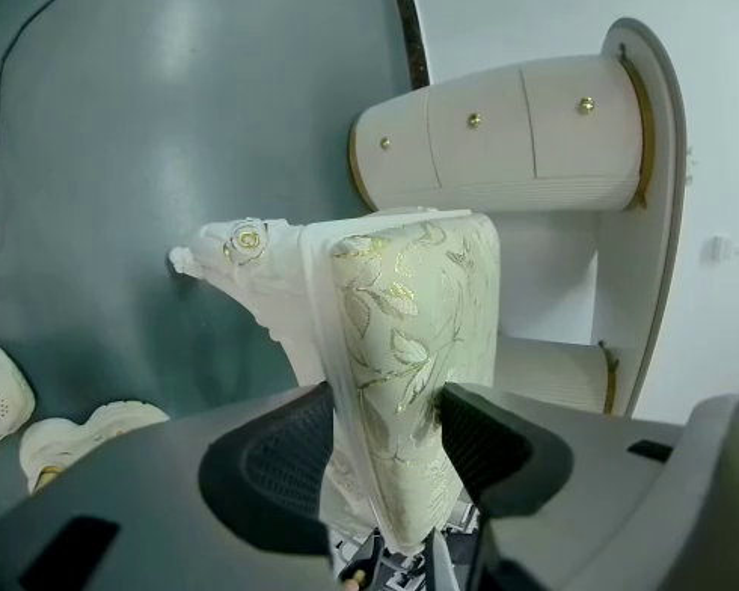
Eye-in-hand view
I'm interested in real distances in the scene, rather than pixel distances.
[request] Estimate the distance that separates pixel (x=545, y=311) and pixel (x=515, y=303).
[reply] 9.9 centimetres
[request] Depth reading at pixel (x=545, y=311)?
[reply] 59.8 centimetres
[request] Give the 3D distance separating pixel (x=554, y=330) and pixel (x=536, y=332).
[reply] 5.9 centimetres
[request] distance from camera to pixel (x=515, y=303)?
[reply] 65.5 centimetres
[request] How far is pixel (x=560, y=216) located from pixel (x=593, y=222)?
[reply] 9.4 centimetres
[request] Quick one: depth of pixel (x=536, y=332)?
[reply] 64.2 centimetres
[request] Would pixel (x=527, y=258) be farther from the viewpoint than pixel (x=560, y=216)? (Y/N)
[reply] Y
